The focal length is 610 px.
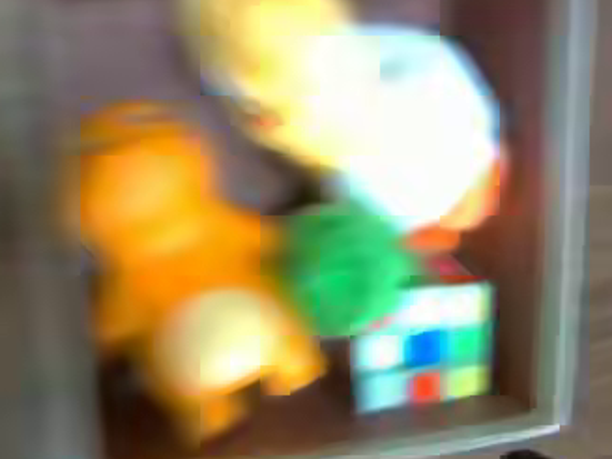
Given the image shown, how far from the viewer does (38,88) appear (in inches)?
10.41

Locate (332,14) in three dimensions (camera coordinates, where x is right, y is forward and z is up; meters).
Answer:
(0.009, 0.235, 0.080)

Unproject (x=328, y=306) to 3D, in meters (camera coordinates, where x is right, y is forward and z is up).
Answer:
(0.008, 0.250, -0.031)

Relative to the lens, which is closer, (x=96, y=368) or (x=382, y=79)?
(x=382, y=79)

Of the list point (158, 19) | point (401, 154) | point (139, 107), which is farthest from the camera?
point (158, 19)

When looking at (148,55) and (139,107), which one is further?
(148,55)

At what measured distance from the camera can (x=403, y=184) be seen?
10.11 inches

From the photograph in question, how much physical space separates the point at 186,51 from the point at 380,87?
9.5 cm

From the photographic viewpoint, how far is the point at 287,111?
0.804 feet

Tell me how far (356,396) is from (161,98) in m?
0.162

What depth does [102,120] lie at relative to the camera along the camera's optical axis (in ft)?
0.749

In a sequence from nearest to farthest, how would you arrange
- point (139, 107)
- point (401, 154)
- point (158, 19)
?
point (139, 107)
point (401, 154)
point (158, 19)

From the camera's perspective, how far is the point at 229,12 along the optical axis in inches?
8.75

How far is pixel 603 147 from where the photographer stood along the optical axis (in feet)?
1.170

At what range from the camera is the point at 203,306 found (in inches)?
9.43

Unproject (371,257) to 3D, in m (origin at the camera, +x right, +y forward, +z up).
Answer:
(0.025, 0.253, -0.011)

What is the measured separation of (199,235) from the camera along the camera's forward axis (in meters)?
0.240

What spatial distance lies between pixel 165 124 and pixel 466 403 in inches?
6.95

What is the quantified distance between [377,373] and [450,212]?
0.075 meters

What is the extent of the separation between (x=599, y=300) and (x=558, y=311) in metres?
0.124

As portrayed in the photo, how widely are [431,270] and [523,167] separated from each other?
2.18 inches

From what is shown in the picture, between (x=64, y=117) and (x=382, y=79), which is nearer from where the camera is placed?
(x=382, y=79)

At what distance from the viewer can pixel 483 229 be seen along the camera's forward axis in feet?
0.954
